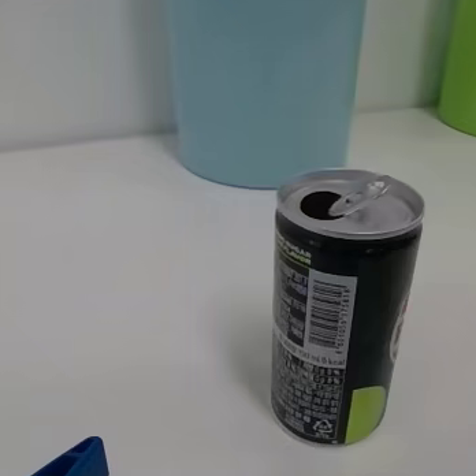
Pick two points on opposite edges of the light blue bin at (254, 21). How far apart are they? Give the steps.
True size ~ 14.0 cm
Edges: (170, 21), (361, 21)
Size in pixels = 361 - 170 = 191 px
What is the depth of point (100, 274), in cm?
32.3
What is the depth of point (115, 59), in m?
0.472
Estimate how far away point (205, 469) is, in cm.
21.2
